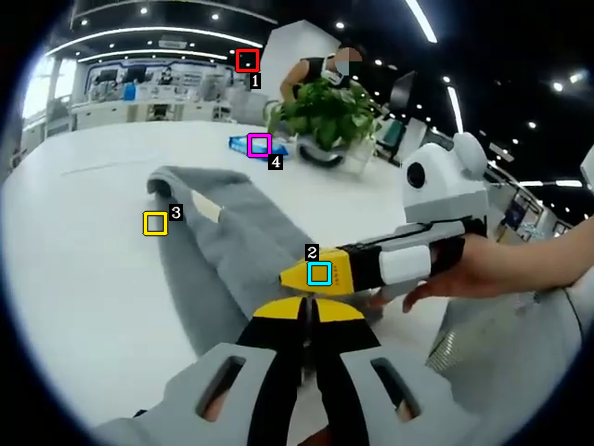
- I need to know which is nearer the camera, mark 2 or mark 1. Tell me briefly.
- I'd say mark 2.
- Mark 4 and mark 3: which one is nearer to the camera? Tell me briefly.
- Mark 3, by the look of it.
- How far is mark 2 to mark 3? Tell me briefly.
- approx 8.6 in
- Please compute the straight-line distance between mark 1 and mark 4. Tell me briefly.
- My estimate is 221.4 in.
